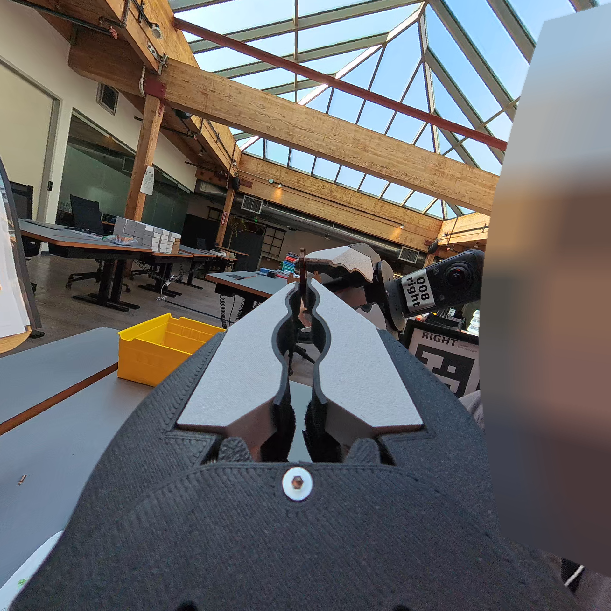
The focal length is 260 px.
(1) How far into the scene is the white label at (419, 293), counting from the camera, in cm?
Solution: 26.2 centimetres.
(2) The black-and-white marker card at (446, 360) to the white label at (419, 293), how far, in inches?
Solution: 23.7 inches.
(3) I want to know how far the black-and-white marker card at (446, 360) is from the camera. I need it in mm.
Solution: 755 millimetres.
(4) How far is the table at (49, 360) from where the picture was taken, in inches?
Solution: 20.9 inches.
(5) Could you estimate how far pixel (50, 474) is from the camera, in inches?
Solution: 12.7 inches.
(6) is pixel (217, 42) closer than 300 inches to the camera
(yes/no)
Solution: Yes.
